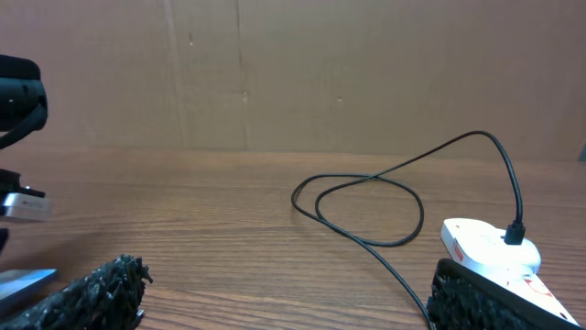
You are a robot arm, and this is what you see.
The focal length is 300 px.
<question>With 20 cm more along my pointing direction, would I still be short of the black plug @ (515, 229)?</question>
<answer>No</answer>
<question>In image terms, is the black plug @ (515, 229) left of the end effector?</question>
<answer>No</answer>
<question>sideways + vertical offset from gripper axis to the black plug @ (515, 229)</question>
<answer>21.2 cm to the right, 10.0 cm down</answer>
